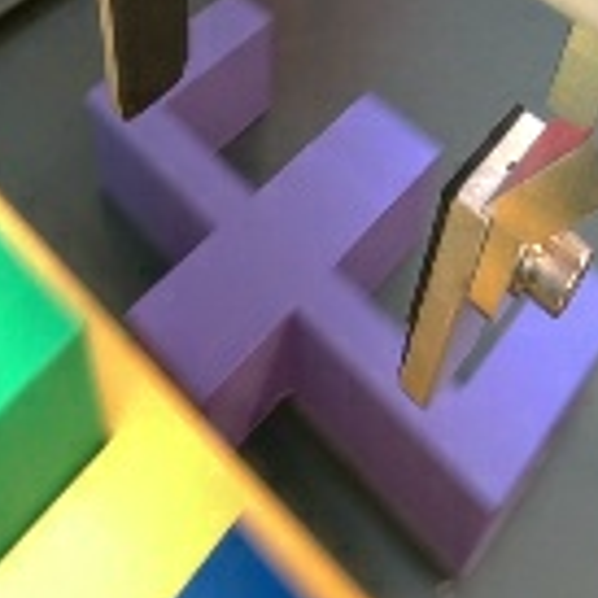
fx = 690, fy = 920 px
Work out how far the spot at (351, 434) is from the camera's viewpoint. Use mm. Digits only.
190
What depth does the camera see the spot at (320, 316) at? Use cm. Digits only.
18.3
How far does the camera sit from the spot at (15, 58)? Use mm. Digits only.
274
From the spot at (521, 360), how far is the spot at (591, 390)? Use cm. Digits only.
4.9
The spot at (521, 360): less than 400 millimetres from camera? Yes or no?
Yes
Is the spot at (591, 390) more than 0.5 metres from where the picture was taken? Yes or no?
No
